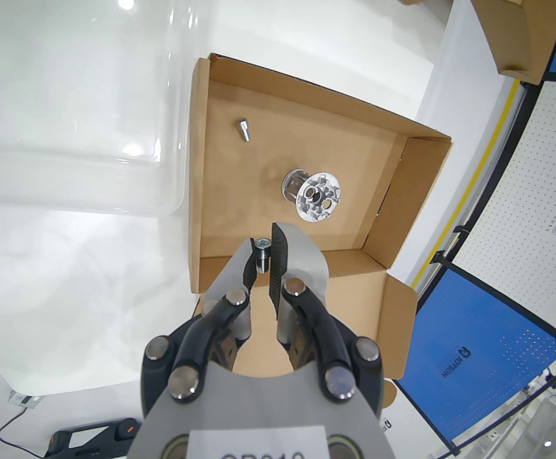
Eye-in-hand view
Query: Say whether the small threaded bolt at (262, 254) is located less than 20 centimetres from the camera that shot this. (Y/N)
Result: Y.
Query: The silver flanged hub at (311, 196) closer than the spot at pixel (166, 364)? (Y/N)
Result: N.
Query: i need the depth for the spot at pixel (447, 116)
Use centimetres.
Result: 116.1 centimetres.
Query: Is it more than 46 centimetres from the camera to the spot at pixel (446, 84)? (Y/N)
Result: Y.
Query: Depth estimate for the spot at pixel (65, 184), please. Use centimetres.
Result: 19.1 centimetres.
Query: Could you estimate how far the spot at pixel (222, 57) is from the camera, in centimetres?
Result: 13.8 centimetres.
